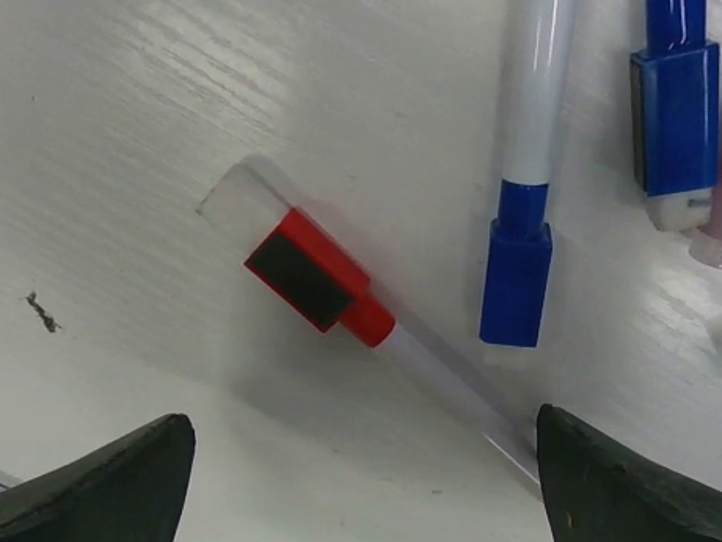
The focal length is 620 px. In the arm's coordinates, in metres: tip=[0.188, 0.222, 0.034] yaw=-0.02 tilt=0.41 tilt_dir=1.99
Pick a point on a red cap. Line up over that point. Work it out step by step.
Red cap: at (319, 277)
Spot straight below the gripper: (370, 400)
Offset right in the image ≈ -0.008 m
Offset up in the image ≈ 0.039 m
Image right, in the arm's axes = (cos(yaw), sin(yaw)) = (cos(-0.02), sin(-0.02)) = (1.000, -0.020)
Image up, in the arm's axes = (-sin(yaw), cos(yaw)) = (0.020, 1.000)
Move = offset right × image right + offset up × image up = -0.008 × (1.000, -0.020) + 0.039 × (0.020, 1.000) = (-0.007, 0.039) m
Goal = tip + move = (0.188, 0.222) + (-0.007, 0.039) = (0.181, 0.261) m
Length of the move = √((-0.007)² + 0.039²) = 0.040 m
Lined up already (within 0.02 m)? 0.040 ≥ 0.02, so no
